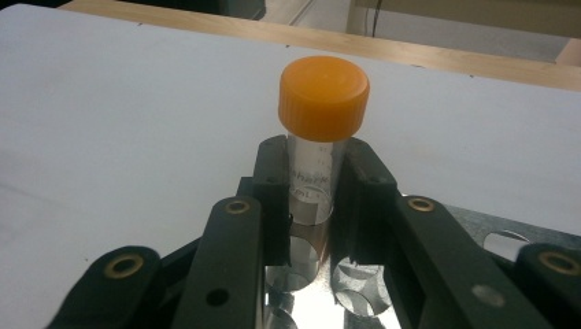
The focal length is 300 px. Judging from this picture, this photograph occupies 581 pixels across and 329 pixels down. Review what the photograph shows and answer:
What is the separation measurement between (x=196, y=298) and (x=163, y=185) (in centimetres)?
17.5

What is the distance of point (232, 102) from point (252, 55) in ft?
0.286

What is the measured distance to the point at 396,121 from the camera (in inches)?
10.11

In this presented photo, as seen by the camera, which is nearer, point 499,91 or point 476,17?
point 499,91

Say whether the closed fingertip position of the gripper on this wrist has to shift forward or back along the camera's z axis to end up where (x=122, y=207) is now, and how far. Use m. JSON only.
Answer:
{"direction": "forward", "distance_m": 0.082}

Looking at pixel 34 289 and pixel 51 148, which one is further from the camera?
pixel 51 148

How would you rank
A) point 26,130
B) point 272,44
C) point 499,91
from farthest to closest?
point 272,44 → point 499,91 → point 26,130

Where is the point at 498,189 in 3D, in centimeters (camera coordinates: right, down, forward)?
(14.6, 1.8, 20.7)

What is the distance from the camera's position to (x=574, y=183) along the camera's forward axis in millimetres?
212

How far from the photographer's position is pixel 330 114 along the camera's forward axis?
59mm

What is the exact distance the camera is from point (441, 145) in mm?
237

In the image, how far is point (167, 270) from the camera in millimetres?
64

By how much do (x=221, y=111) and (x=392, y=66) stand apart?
189mm

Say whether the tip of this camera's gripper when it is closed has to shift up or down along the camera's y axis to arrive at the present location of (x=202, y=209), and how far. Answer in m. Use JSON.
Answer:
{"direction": "down", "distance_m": 0.023}

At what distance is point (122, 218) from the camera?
0.189 meters

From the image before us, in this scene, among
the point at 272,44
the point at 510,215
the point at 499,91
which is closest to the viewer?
the point at 510,215

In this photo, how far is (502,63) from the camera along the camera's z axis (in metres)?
0.364

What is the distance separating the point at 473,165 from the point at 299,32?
11.48 inches

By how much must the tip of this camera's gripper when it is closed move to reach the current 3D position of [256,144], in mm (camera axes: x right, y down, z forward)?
(-35, -22, 122)

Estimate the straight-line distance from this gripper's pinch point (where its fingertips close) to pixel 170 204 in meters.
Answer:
0.123

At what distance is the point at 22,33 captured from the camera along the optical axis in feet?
1.174

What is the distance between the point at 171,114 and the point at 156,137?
0.030 metres

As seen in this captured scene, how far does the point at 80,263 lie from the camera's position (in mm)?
168

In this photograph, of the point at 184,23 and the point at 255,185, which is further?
the point at 184,23

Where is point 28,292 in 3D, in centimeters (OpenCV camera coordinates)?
(-13.9, 6.8, 15.8)

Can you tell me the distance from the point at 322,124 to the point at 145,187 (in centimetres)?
18.2

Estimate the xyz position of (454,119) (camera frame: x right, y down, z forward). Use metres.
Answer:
(0.143, -0.039, 0.259)
